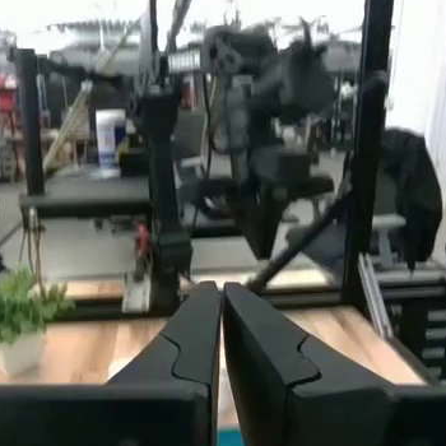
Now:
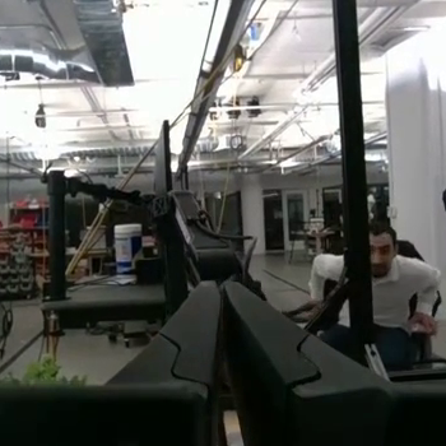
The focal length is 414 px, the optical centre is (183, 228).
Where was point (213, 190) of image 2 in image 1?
[203, 71]
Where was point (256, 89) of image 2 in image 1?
out of view
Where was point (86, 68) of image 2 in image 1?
out of view
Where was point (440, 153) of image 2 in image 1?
out of view
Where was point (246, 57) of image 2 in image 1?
out of view
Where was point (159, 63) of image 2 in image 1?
out of view
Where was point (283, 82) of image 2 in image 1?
out of view
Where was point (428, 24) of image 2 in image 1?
out of view
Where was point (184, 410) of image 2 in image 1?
on the gripper
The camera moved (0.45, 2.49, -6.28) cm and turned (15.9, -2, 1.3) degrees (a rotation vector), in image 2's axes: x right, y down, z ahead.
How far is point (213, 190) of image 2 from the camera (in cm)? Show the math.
In image 1: (203, 71)
Lens distortion: small
Without the rotation = (203, 71) rotated by (-15.9, 2, -1.3) degrees = (214, 192)
Parallax in y = 192 - 190 = 2 px, too small to triangulate
Estimated depth ~ 465.5 cm
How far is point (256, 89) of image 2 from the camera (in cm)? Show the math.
In image 1: out of view, so can't triangulate
Estimated depth ~ 433.1 cm
